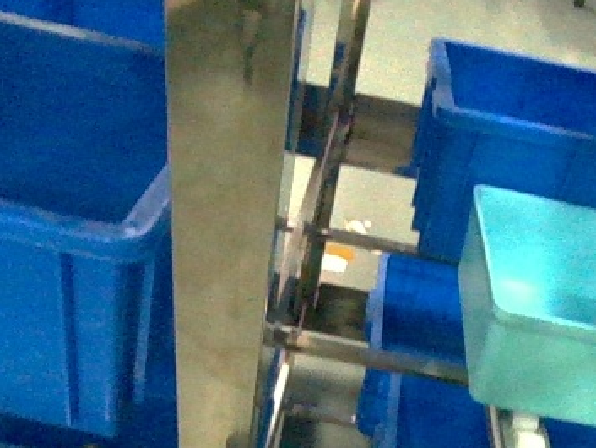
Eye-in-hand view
**How far back from the lens is the point at (502, 207), in centimeters?**
About 69.1 cm.

**Does the camera see the point at (537, 409) from a shorter distance than the shelf post seen at (220, 230)? Return a boolean.**
False

**Quick one: depth of the point at (449, 227), in centimeters?**
About 75.5 cm.

**Please estimate how far the shelf post seen at (220, 230) lies from the point at (193, 447). (in centimeters)**
About 14.0 cm.

